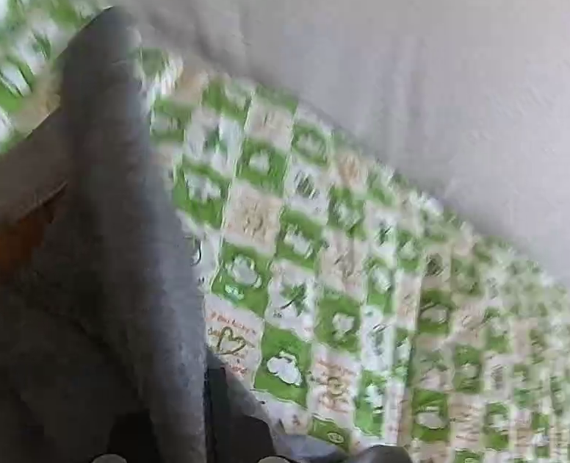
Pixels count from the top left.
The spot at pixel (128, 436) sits 3 inches from the camera.
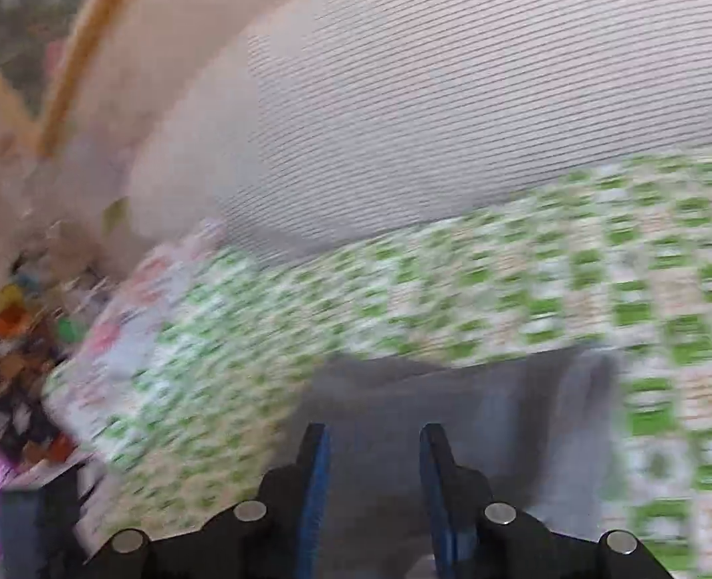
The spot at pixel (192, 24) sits 29 inches from the camera.
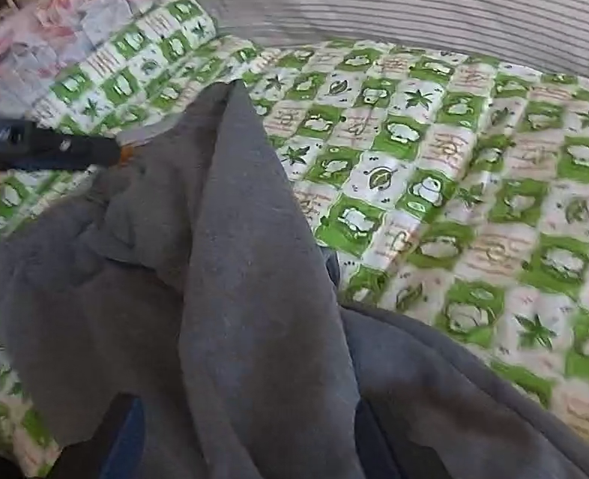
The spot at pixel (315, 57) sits 19 inches from the camera.
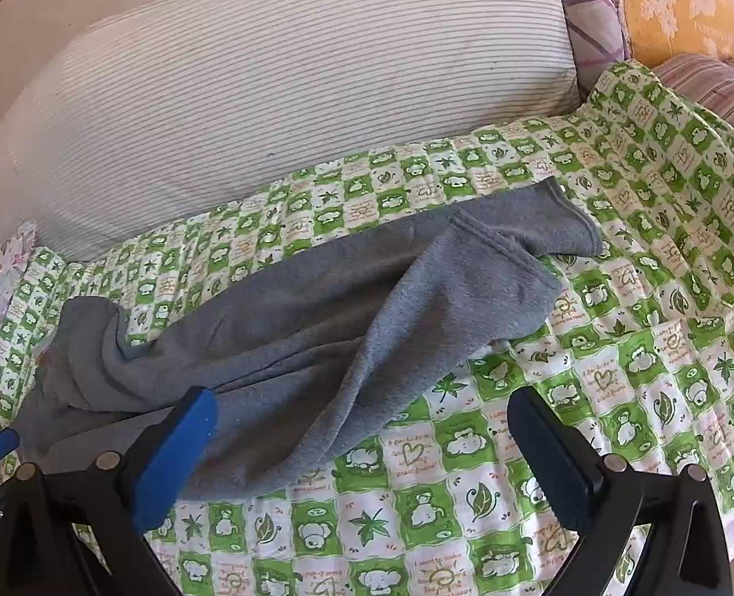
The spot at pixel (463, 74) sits 18 inches from the camera.
